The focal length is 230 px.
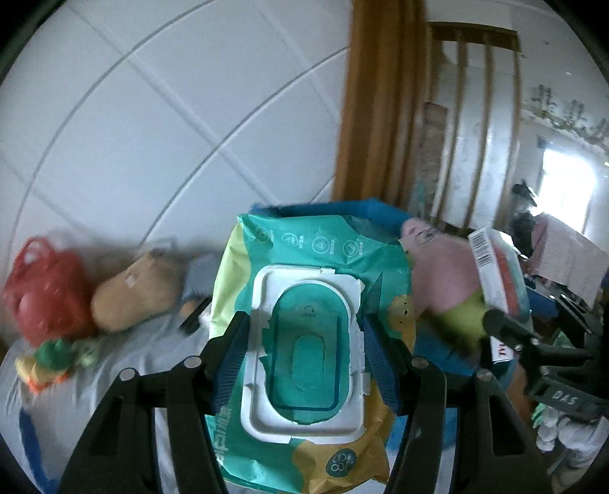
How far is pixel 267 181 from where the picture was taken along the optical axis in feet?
2.44

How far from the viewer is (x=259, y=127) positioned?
2.076 feet

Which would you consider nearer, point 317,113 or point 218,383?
point 218,383

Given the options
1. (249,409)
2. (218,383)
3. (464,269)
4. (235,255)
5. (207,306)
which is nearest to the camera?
(218,383)

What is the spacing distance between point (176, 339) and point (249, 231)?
20.65 inches

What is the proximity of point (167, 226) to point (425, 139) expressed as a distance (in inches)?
50.70

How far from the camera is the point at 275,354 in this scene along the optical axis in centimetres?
10.3

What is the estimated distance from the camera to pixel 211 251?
71.5cm

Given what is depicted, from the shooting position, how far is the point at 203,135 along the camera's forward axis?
54.4cm

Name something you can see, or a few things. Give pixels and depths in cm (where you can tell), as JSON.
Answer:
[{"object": "wet-wipe pack", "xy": [305, 266], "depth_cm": 12.0}, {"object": "tan plush", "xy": [137, 293], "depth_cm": 45.8}, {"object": "red bag", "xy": [42, 293]}, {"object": "desk", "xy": [82, 405]}, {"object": "yellow-green-orange duck toy", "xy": [50, 365]}, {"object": "wipes pack", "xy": [308, 304], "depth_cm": 11.4}]

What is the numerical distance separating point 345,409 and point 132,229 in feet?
2.21

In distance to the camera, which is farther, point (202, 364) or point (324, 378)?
point (324, 378)

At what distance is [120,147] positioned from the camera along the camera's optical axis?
0.41 m

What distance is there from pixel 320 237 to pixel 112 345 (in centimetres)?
62.7

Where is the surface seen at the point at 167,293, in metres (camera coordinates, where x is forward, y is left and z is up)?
(0.509, 0.343, -0.094)

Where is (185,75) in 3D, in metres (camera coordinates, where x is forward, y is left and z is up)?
(0.418, 0.315, 0.481)

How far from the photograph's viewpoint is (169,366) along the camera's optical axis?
1.389ft

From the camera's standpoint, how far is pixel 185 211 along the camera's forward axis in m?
0.61
